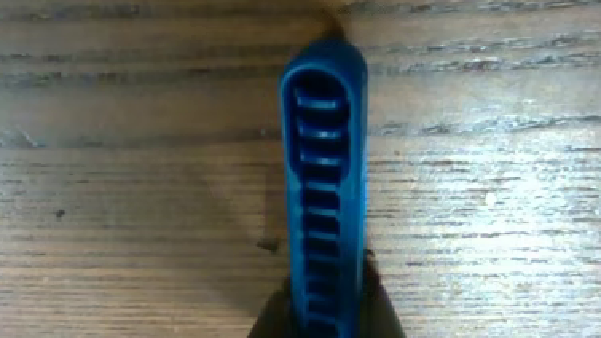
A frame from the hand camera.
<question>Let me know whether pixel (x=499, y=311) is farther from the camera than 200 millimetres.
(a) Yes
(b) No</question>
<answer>b</answer>
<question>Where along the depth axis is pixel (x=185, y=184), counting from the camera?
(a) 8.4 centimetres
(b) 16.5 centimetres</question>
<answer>a</answer>
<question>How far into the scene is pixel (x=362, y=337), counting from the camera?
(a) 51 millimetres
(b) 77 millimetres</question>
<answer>b</answer>
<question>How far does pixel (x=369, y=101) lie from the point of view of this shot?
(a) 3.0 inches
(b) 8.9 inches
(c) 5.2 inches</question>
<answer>a</answer>
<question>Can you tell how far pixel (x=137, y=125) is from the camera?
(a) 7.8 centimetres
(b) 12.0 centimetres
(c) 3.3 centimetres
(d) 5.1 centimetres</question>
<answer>a</answer>
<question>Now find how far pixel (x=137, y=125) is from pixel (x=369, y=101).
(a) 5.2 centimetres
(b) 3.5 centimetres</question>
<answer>b</answer>
